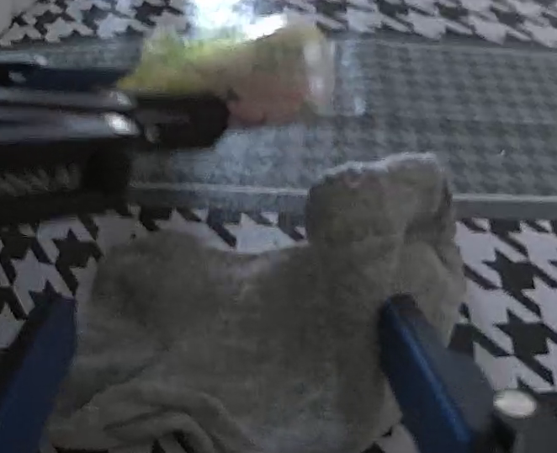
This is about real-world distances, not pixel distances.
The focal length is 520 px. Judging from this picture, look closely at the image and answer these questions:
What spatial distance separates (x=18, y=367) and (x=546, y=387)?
5.17 inches

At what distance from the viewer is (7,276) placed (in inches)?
6.20

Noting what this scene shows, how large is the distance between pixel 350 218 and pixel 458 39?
0.17m

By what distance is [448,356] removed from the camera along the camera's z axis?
3.64 inches

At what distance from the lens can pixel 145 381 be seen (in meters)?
0.12

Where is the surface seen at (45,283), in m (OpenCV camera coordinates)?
(-0.075, 0.020, 0.156)

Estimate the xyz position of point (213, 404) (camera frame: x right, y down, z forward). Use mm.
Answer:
(-15, 43, 119)

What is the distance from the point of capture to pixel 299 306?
13.3 centimetres

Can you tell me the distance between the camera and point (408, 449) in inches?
4.74

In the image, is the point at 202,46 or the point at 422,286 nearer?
the point at 422,286

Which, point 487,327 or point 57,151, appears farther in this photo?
point 487,327

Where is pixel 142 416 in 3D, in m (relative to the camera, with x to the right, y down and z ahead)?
(-0.032, 0.047, 0.117)

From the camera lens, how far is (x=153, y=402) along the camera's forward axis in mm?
118

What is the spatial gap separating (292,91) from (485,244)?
0.08 metres

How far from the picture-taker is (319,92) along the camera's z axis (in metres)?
0.16

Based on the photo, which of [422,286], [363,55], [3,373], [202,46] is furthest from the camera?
[363,55]

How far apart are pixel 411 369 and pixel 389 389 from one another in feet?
0.08

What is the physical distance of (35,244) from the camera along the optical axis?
166mm

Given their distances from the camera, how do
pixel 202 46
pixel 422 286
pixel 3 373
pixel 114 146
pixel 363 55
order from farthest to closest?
pixel 363 55, pixel 202 46, pixel 422 286, pixel 114 146, pixel 3 373

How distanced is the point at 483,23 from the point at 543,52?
0.04 m

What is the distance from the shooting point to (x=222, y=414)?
118mm

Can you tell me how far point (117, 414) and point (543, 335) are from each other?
120mm

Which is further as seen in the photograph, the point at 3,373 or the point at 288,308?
the point at 288,308
